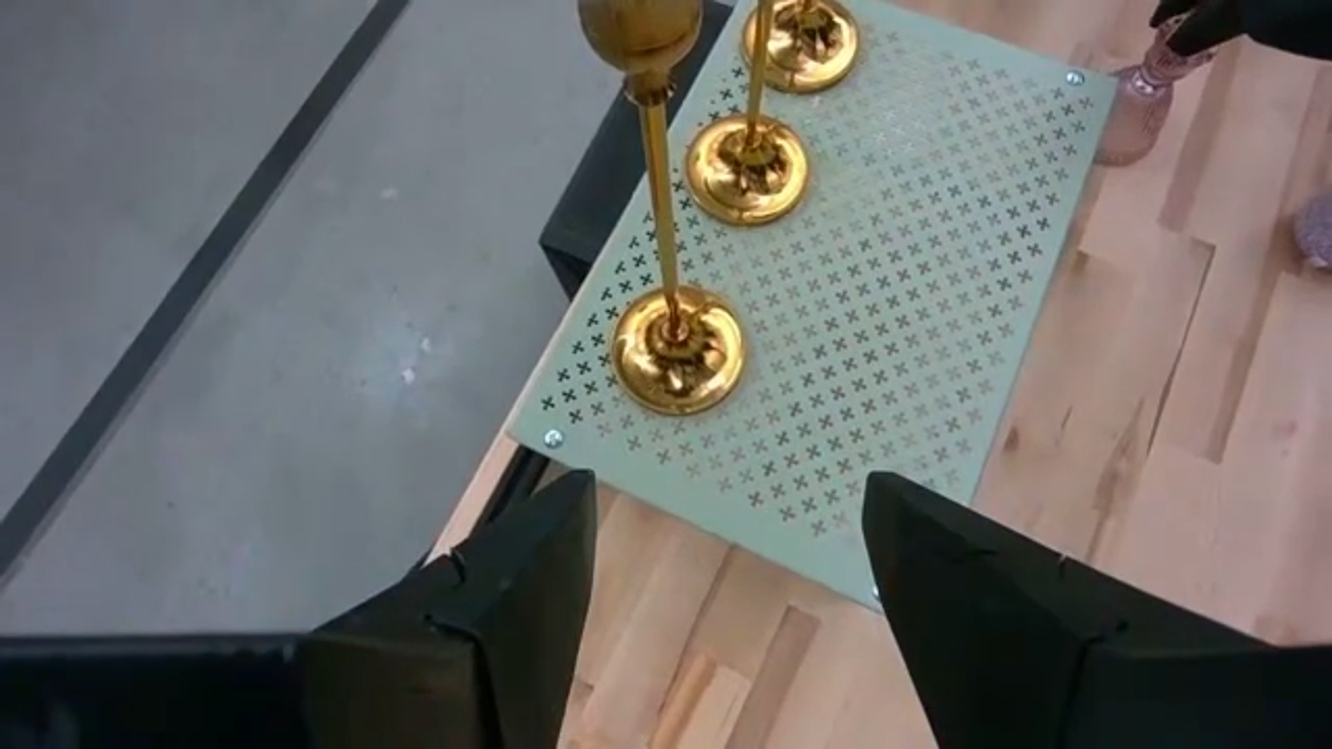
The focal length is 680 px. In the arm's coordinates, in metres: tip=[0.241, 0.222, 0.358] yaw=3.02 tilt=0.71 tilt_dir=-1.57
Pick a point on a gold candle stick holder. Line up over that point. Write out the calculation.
Gold candle stick holder: at (677, 342)
Spot straight below the gripper: (747, 598)
Offset right in the image ≈ -0.028 m
Offset up in the image ≈ 0.111 m
Image right, in the arm's axes = (cos(yaw), sin(yaw)) = (cos(3.02), sin(3.02)) = (-0.993, 0.121)
Image up, in the arm's axes = (-sin(yaw), cos(yaw)) = (-0.121, -0.993)
Move = offset right * image right + offset up * image up = -0.028 * (-0.993, 0.121) + 0.111 * (-0.121, -0.993) = (0.014, -0.114) m
Target = tip + move = (0.241, 0.222) + (0.014, -0.114) = (0.255, 0.108) m
Length of the move = sqrt(0.014^2 + (-0.114)^2) = 0.115 m
Lined up already (within 0.02 m)? 0.115 >= 0.02, so no
